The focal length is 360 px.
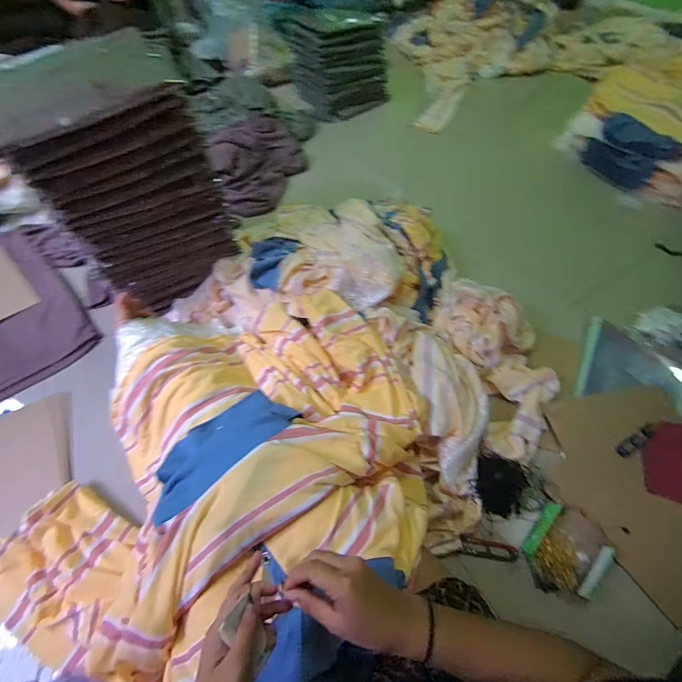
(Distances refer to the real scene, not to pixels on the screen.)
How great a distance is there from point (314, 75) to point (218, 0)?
22.02 inches

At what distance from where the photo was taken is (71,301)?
0.862 metres

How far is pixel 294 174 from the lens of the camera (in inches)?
46.42

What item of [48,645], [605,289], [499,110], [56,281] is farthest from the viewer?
[499,110]

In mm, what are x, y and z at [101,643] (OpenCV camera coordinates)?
(-327, 414, 489)

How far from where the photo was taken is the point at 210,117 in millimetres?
1214

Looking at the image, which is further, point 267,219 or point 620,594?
point 267,219

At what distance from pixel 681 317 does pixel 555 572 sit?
23.90 inches

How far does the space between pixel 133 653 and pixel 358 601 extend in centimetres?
33.4

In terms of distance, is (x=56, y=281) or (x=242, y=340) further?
(x=56, y=281)

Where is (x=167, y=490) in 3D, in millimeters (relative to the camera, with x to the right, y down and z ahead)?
(-241, 208, 497)

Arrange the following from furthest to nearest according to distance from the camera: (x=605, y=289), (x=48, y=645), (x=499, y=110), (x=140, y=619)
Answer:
(x=499, y=110) → (x=605, y=289) → (x=48, y=645) → (x=140, y=619)

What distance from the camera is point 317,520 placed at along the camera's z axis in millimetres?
470

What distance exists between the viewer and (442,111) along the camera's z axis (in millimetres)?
1420

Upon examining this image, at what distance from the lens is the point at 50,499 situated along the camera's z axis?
0.579 m

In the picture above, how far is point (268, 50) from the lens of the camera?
145.9 cm

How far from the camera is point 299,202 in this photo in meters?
1.137

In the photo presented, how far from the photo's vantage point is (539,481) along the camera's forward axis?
2.074ft

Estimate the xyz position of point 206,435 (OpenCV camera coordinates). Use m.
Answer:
(-0.198, 0.139, 0.527)

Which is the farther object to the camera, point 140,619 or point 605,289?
point 605,289

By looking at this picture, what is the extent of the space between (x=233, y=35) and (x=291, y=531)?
6.096ft

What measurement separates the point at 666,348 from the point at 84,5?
98.97 inches

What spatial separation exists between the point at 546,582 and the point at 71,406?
906 mm
